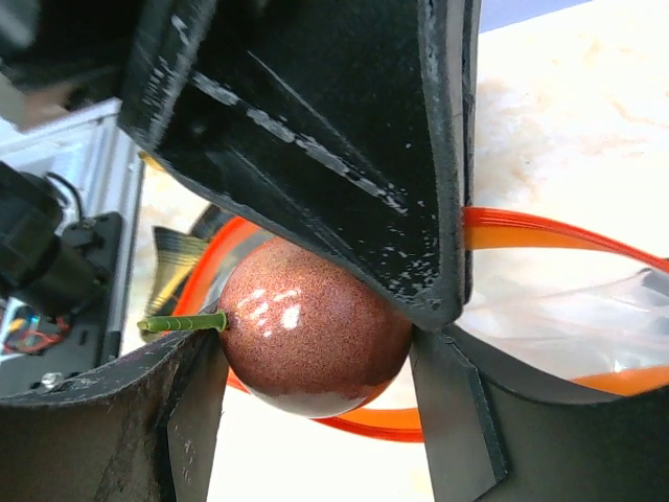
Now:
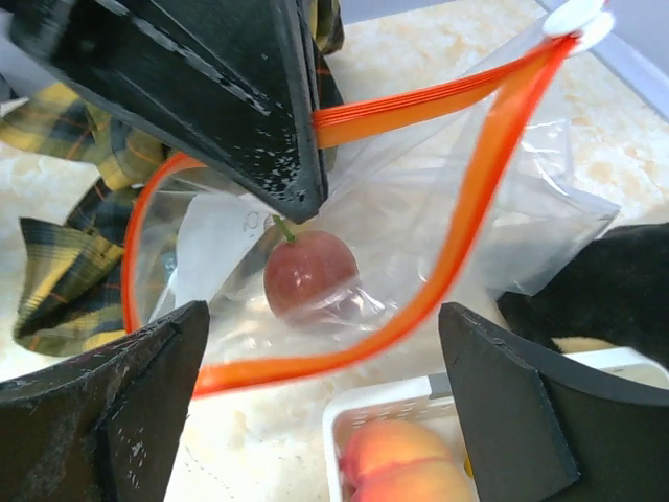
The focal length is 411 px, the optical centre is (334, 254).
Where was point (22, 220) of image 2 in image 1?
[155, 229]
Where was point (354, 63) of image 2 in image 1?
hidden
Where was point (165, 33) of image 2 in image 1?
moved
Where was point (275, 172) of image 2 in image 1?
moved
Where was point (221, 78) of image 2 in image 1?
moved
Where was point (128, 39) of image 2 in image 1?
moved
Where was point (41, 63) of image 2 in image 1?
moved
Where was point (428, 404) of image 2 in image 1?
hidden
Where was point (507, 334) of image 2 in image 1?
on the gripper
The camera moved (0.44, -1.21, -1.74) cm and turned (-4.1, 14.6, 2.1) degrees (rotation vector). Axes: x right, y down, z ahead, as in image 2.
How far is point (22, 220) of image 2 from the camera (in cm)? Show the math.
In image 1: (155, 229)
Lens distortion: small
With the camera's turn undone = (155, 229) rotated by (4.1, -14.6, -2.1) degrees = (8, 202)
Shift in y = 202 - 220 = -18 px
Pixels from centre = 202 - 254 = -52 px
Depth = (focal length * move down - pixels from centre * move ahead) / shift = (411 * (-1.21) - (-52) * (-1.74)) / (-18) = (-497.31 - 90.48) / (-18) = -587.79 / (-18) = 32.7 cm
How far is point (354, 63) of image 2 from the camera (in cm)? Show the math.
In image 1: hidden, so can't triangulate
Estimated depth ~ 50.2 cm
